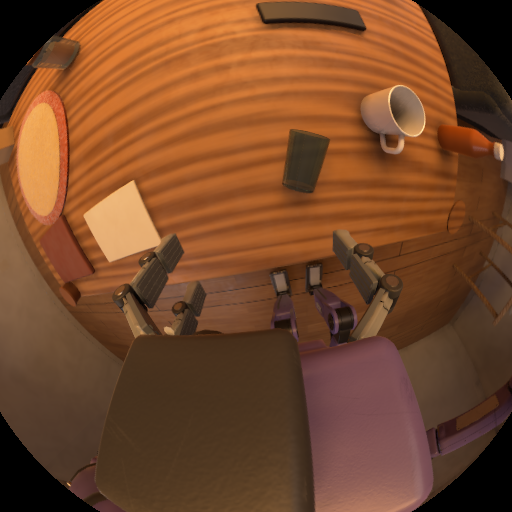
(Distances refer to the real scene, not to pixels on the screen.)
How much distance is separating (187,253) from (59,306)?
2.793m

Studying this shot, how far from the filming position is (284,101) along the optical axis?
0.729ft

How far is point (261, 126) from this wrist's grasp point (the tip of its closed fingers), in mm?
237

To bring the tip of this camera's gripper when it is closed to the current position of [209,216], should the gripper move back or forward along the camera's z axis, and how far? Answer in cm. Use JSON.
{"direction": "forward", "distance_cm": 18.9}

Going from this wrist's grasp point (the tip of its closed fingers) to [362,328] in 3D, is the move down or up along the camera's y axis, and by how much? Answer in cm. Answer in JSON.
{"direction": "down", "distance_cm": 3.4}

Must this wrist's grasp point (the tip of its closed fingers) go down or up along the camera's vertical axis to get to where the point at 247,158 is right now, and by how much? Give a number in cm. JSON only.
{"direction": "up", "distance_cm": 16.8}

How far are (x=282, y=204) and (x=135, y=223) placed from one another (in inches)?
12.63

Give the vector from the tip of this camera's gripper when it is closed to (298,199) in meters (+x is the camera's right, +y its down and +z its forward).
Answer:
(0.077, -0.105, 0.170)

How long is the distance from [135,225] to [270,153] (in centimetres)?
32.2

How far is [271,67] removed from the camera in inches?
7.23

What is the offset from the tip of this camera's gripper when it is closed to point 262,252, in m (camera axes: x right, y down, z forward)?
(0.011, -0.006, 0.237)

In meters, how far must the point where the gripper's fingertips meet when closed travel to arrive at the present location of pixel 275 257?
0.247

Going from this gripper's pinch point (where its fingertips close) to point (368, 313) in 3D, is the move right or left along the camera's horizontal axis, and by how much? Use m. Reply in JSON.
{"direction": "right", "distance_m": 0.051}

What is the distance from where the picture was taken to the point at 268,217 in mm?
346

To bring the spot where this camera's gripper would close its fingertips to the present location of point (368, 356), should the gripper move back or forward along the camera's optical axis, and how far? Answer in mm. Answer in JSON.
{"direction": "back", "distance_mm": 121}

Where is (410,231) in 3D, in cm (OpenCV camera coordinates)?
(40.9, -6.5, 35.3)

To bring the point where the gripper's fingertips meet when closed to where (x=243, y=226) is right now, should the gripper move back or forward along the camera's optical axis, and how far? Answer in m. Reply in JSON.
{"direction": "forward", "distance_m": 0.202}

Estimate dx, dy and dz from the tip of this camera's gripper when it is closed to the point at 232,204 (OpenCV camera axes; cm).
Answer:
(-4.8, -9.6, 17.6)

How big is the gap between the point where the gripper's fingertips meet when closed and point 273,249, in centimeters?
23.5

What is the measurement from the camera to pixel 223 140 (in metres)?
0.263
